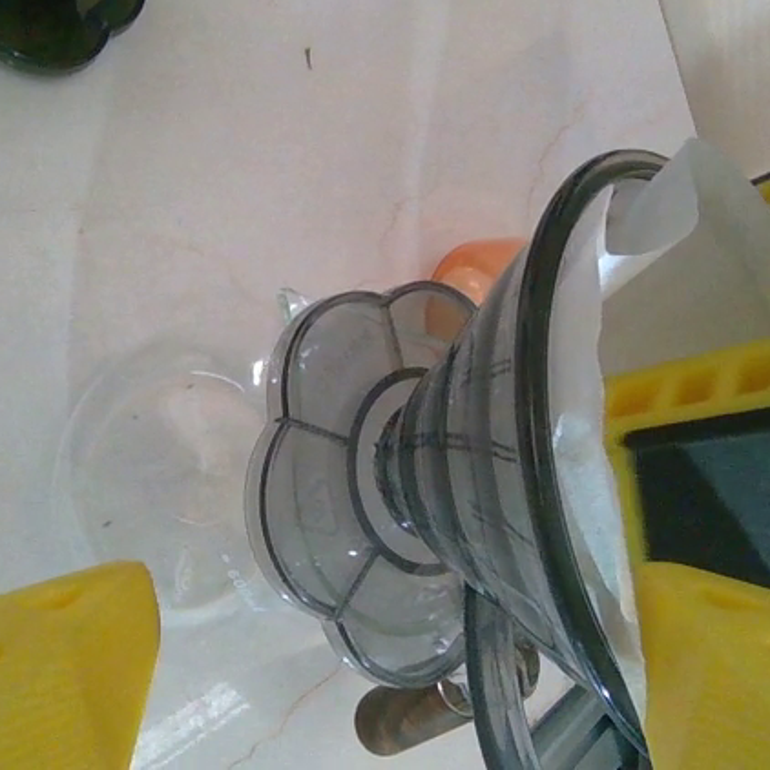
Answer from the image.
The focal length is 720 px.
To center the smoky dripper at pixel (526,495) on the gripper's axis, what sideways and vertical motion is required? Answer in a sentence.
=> Shift 0.7 in right and 0.5 in up.
